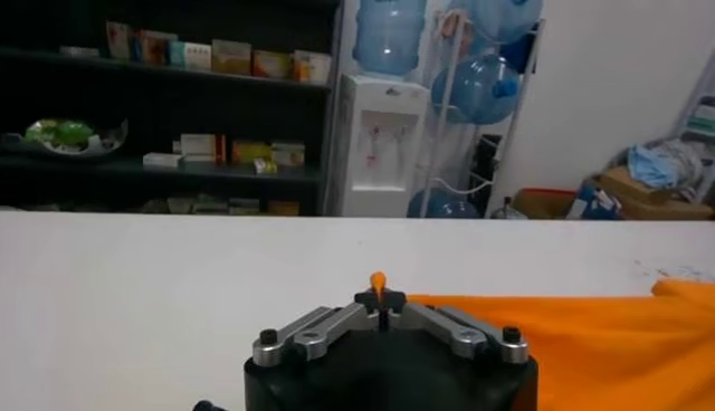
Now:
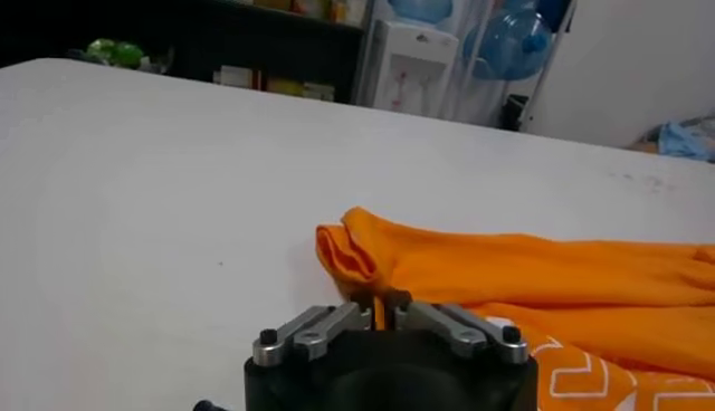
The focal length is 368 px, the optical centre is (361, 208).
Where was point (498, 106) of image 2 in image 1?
[472, 147]
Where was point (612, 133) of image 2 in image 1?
[584, 160]
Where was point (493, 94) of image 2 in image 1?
[466, 136]
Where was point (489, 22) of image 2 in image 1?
[457, 69]
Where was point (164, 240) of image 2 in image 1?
out of view
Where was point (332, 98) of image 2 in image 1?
[302, 156]
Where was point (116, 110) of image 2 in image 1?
[17, 321]
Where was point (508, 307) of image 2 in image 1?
out of view
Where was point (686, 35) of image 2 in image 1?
[638, 64]
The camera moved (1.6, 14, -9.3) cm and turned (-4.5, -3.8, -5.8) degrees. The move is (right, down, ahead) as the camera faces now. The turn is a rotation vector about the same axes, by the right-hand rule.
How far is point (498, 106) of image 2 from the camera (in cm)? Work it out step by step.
Match in image 1: (472, 147)
Lens distortion: small
Without the rotation = (472, 147) rotated by (4.5, 3.8, 5.8) degrees = (509, 128)
Disparity in y = 128 − 106 = 22 px
Pixels from centre = 128 − 208 = -80 px
Depth = (focal length × move down − pixels from centre × move ahead) / disparity = (368 × 14 − (-80) × (-9.3)) / 22 = (5152 − 744) / 22 = 4408 / 22 = 200.4 cm
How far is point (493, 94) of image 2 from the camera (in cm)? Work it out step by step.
Match in image 1: (466, 136)
Lens distortion: small
Without the rotation = (466, 136) rotated by (4.5, 3.8, 5.8) degrees = (504, 116)
Disparity in y = 116 − 94 = 22 px
Pixels from centre = 116 − 208 = -92 px
Depth = (focal length × move down − pixels from centre × move ahead) / disparity = (368 × 14 − (-92) × (-9.3)) / 22 = (5152 − 855.6) / 22 = 4296.4 / 22 = 195.3 cm
